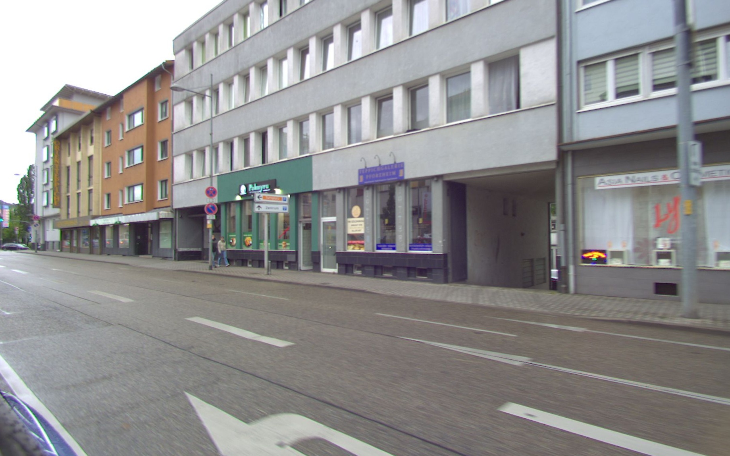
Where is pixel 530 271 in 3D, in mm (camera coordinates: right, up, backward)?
(8259, -2119, -20277)

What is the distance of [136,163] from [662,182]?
109 feet

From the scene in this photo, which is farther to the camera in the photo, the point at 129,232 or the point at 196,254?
the point at 129,232

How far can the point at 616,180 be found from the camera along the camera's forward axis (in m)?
10.5

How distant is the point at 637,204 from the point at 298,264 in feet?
43.1

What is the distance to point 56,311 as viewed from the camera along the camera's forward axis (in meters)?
7.94

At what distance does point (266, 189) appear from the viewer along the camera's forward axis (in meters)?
19.6

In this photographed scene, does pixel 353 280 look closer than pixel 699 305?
No

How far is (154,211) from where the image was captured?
28942 millimetres

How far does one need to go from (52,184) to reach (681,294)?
54308mm

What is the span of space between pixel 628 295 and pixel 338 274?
33.4 ft

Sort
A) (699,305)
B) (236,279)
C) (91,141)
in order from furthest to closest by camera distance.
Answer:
(91,141) → (236,279) → (699,305)

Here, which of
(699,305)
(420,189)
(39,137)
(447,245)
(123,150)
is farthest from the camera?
(39,137)

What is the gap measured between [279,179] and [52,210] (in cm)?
3945

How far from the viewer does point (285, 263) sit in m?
19.5

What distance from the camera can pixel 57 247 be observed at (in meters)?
46.4

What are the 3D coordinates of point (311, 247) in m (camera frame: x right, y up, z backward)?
(-2.58, -0.92, -19.43)

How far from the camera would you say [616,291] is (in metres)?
10.4

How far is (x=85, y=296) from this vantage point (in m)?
10.4

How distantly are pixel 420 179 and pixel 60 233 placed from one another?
4764 cm

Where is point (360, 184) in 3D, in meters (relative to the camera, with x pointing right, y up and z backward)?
(-0.16, 1.64, -15.77)

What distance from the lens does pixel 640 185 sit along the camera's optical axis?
10414 mm

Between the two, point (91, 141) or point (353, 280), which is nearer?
point (353, 280)
